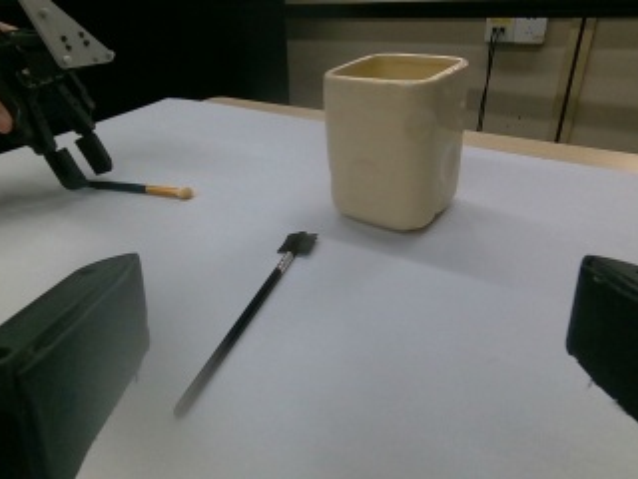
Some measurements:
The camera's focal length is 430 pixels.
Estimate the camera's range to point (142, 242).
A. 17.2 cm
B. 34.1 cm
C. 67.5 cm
B. 34.1 cm
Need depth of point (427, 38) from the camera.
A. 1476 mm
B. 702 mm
A. 1476 mm
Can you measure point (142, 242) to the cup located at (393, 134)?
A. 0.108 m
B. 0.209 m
B. 0.209 m
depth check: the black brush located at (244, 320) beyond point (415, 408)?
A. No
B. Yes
B. Yes
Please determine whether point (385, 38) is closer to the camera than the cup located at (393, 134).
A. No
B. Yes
A. No
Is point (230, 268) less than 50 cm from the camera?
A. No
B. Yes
B. Yes
